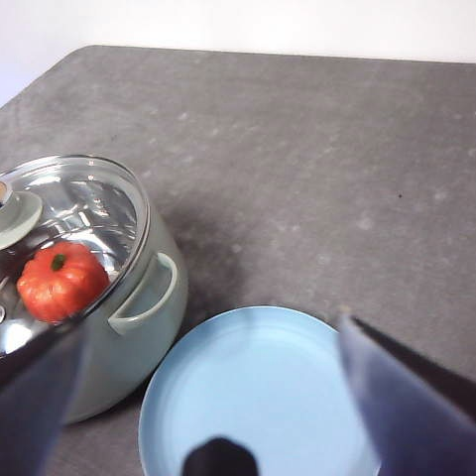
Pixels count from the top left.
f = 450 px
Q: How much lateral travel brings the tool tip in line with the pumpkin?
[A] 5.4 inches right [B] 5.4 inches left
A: B
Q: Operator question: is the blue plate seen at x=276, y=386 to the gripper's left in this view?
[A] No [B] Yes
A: A
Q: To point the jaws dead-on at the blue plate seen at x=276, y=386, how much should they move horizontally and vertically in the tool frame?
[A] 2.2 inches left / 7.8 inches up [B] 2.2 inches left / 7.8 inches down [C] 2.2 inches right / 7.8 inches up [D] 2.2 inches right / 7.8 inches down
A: D
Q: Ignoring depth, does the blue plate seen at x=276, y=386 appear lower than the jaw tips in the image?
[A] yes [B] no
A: A
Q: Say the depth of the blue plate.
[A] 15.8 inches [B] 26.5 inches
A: A
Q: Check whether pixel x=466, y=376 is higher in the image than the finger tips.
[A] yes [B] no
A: B
